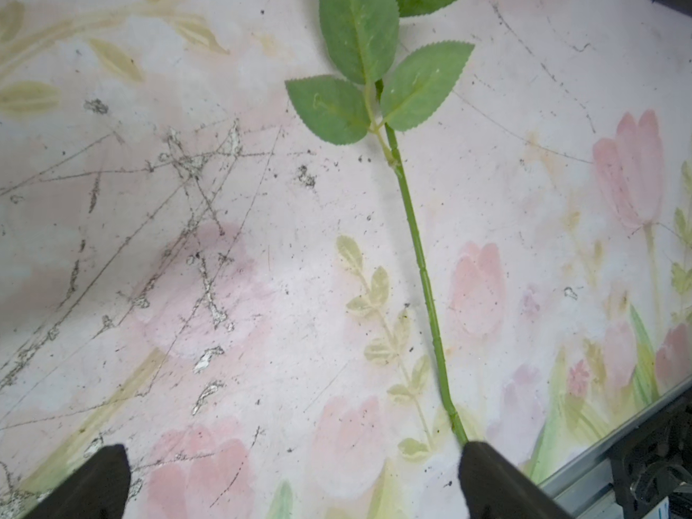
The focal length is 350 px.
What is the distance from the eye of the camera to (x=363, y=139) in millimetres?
227

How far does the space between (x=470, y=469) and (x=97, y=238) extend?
0.570ft

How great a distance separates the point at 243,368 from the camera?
0.638ft

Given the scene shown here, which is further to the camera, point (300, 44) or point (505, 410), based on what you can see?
point (505, 410)

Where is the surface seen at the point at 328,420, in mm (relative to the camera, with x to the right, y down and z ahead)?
(-12, 94, 222)

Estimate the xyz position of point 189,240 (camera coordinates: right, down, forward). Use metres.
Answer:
(-0.083, -0.009, 0.178)

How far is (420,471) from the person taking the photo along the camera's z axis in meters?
0.259

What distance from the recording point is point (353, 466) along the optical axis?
0.762ft

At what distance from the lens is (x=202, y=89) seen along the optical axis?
0.587 feet

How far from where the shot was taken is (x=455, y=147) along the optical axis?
265mm

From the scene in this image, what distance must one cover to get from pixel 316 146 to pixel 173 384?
0.149 metres

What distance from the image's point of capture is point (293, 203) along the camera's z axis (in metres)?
0.206

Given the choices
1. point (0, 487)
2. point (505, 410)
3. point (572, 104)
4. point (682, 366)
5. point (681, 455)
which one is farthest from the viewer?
point (682, 366)

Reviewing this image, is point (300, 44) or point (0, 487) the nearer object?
point (0, 487)

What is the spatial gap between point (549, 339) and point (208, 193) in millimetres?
291

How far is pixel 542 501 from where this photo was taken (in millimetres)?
78

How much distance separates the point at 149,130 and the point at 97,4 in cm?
5.7

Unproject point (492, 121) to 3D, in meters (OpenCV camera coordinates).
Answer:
(0.105, -0.095, 0.281)

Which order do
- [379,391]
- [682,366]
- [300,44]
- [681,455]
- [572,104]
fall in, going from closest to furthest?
[300,44] → [379,391] → [572,104] → [681,455] → [682,366]

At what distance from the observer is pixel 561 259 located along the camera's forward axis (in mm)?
324

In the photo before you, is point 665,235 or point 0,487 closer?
point 0,487

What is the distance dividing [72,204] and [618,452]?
0.464 metres

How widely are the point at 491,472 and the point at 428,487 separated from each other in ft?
0.673
